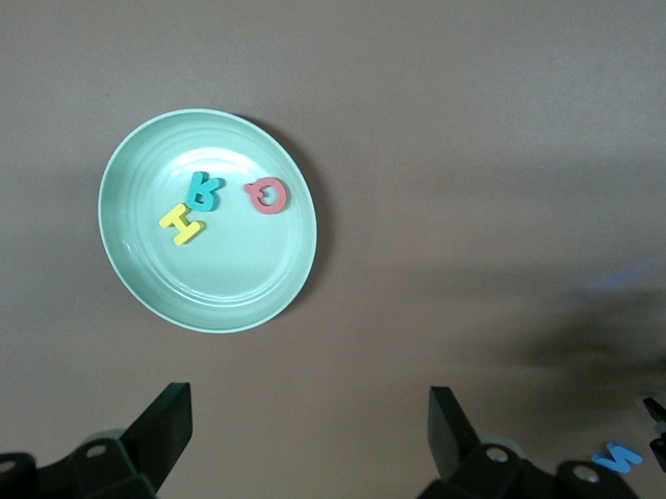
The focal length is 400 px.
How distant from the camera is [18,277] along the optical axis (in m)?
0.414

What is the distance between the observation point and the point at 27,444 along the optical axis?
47.2 centimetres

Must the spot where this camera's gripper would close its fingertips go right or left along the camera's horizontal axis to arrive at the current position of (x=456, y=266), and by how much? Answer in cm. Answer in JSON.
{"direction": "right", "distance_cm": 11.8}

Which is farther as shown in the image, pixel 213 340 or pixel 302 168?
pixel 213 340

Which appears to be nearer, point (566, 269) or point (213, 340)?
point (566, 269)

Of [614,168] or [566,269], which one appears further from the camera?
[566,269]

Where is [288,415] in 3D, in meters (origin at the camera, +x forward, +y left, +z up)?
(0.424, 0.050, -0.170)

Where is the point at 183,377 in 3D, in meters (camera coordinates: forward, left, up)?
(0.426, 0.162, -0.132)

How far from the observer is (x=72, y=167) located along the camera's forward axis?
377 mm

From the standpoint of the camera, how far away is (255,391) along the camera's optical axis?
42.0cm

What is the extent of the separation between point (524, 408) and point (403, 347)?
5.33 inches

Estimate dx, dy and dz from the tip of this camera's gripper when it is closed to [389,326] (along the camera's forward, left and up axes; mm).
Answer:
(221, -61, -7)

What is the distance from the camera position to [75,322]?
0.422 meters

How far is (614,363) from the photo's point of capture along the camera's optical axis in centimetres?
37.2

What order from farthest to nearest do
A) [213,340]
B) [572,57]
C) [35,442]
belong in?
[35,442] → [213,340] → [572,57]

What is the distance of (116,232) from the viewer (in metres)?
0.369

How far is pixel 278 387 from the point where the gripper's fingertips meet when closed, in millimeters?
267

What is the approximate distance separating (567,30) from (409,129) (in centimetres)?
13.7

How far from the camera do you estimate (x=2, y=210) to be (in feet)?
1.297

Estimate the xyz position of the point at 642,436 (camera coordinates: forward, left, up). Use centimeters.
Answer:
(38.9, -29.8, -17.7)

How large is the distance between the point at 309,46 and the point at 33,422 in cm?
50.9

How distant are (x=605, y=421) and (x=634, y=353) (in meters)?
0.075

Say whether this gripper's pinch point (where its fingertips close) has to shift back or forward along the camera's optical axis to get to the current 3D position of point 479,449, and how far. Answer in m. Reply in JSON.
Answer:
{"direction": "back", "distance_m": 0.056}

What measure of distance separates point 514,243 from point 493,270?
30 millimetres

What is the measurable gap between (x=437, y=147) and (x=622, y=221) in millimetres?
169

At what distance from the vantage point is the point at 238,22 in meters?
0.328

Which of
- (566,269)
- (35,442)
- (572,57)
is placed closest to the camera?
(572,57)
